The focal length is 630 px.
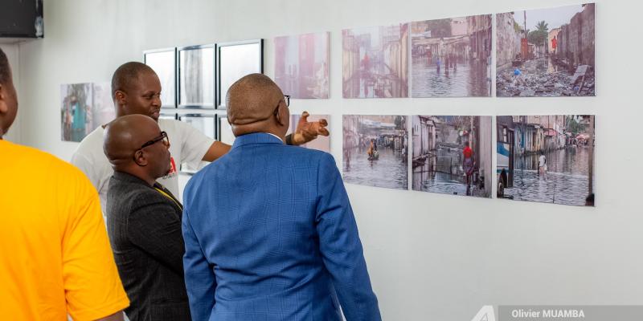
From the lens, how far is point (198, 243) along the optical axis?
213 cm

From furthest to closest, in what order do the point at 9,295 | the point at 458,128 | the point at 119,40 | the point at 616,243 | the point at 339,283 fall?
the point at 119,40 > the point at 458,128 > the point at 616,243 > the point at 339,283 > the point at 9,295

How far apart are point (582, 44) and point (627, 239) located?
92cm

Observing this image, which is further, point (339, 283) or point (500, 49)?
point (500, 49)

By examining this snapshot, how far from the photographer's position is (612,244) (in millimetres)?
2898

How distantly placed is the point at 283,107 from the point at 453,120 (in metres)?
1.53

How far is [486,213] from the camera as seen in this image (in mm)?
3352

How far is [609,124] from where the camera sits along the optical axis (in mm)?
2877

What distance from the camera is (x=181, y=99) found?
525cm

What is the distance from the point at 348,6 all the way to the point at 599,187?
74.0 inches

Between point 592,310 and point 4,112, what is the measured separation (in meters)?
2.65

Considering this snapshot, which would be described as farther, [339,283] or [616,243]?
[616,243]

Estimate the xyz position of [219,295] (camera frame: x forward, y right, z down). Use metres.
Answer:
(2.10, -0.34, 0.45)

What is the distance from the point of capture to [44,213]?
1.51 metres

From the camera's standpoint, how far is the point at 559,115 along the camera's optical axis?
119 inches

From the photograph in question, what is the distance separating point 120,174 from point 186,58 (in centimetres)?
286

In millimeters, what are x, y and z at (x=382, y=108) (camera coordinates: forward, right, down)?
(3805, 366, -312)

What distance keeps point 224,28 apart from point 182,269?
289 cm

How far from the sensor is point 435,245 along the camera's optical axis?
359 centimetres

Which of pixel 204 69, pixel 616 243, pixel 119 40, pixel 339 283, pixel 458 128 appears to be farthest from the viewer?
pixel 119 40

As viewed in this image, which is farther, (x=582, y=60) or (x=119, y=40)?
(x=119, y=40)

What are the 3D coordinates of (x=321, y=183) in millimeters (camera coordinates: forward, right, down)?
(1972, -1, 72)

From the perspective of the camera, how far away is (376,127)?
12.6 feet
